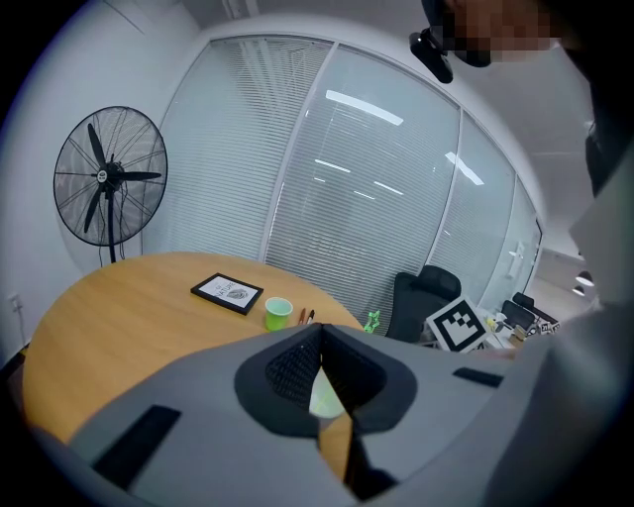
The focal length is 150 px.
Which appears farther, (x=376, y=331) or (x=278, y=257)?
(x=376, y=331)

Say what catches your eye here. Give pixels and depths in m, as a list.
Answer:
- blinds [347, 218]: 0.855 m

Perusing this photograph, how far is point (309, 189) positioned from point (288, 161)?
7.74 inches

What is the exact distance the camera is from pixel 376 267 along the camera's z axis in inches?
37.06

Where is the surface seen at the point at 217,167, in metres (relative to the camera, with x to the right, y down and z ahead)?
(-0.605, -0.509, 0.724)

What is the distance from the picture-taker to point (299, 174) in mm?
781

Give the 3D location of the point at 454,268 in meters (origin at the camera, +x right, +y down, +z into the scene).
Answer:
(1.114, 0.133, 0.978)

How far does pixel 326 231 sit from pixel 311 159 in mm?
420

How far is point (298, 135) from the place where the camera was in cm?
71.2

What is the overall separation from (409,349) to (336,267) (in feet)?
2.859

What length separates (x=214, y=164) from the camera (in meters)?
0.717

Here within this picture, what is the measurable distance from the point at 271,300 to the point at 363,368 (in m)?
0.367

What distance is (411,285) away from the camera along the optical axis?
0.845m

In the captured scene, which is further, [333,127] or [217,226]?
[217,226]

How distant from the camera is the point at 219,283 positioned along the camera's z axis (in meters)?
0.467

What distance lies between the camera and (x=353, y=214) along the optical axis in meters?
0.850

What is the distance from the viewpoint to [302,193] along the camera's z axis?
0.810 meters
